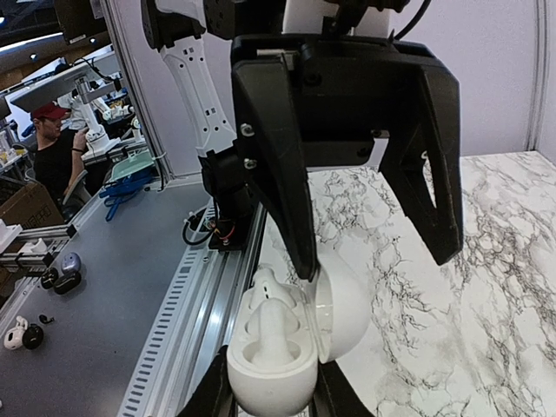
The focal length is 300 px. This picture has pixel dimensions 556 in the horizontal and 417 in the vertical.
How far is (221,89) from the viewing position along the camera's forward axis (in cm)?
64.3

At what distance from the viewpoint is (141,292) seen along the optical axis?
1.490 feet

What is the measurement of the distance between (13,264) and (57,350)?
416 millimetres

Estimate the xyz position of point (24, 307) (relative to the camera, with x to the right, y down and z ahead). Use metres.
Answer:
(-0.516, 0.210, 0.457)

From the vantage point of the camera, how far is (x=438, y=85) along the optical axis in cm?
10.6

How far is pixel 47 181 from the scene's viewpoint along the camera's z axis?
1409 mm

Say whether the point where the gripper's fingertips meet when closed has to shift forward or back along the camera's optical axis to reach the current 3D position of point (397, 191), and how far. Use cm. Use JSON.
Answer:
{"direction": "forward", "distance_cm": 5.2}

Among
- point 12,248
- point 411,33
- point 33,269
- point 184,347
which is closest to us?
point 184,347

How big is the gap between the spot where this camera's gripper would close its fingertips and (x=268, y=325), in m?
0.026

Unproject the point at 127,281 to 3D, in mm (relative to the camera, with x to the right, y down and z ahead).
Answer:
(-254, 133, 480)

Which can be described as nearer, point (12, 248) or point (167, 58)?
point (167, 58)

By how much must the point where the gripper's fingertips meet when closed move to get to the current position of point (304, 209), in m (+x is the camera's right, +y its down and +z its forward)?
(0.010, -0.051, 0.002)

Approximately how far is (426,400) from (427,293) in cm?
14.7

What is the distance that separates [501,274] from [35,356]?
2.428 ft

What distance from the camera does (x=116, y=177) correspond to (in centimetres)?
78.8

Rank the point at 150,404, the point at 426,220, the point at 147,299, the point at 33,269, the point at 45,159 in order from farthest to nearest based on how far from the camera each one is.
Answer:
the point at 45,159 → the point at 33,269 → the point at 147,299 → the point at 150,404 → the point at 426,220

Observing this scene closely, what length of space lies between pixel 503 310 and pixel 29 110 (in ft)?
3.961

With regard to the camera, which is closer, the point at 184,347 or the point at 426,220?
the point at 426,220

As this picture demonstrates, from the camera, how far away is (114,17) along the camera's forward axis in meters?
0.552

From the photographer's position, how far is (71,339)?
38.3cm

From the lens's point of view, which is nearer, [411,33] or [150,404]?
[150,404]

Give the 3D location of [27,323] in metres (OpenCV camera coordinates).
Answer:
(-0.465, 0.223, 0.412)

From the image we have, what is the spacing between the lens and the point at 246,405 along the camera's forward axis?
0.213 feet

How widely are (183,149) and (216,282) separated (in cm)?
42.9

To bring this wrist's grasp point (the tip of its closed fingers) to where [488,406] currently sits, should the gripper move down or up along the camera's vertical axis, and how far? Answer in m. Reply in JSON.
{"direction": "down", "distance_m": 0.152}

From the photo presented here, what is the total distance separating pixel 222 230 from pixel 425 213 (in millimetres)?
436

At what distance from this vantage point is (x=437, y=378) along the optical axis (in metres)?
0.249
